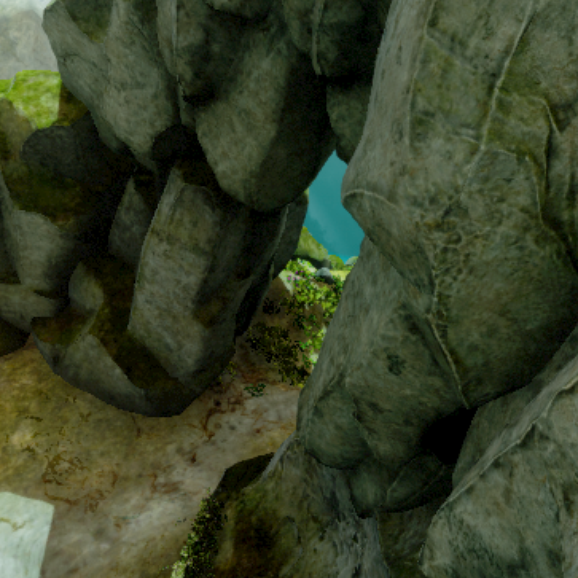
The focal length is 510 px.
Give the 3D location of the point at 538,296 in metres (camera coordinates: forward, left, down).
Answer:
(3.48, -1.78, 0.05)

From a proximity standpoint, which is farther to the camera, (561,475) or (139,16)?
(139,16)

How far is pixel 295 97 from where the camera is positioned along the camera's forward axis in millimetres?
8228

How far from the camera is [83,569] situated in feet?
38.7

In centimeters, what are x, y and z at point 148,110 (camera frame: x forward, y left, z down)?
(1103, 299, -392)

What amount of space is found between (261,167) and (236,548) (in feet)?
21.5

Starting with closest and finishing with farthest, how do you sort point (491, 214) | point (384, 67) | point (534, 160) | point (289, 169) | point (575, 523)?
point (575, 523) → point (534, 160) → point (491, 214) → point (384, 67) → point (289, 169)

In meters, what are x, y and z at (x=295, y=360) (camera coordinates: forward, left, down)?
(17.18, -0.30, 2.27)

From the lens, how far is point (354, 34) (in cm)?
585

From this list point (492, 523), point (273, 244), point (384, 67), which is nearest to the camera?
point (492, 523)

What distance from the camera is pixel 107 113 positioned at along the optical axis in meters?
12.0

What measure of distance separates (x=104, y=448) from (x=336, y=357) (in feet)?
33.1

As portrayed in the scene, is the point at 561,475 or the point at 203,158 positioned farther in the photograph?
the point at 203,158

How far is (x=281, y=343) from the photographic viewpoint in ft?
58.1

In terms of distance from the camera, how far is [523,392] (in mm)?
4018

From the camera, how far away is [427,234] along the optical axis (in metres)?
3.28

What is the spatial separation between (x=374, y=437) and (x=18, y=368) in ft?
40.5

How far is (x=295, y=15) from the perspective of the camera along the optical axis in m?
6.71

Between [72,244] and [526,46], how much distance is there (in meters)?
13.5

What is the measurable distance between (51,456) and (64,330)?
10.9 ft

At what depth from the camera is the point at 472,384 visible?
12.8 ft

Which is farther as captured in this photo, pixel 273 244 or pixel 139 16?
pixel 273 244

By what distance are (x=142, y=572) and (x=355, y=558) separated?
5567 mm
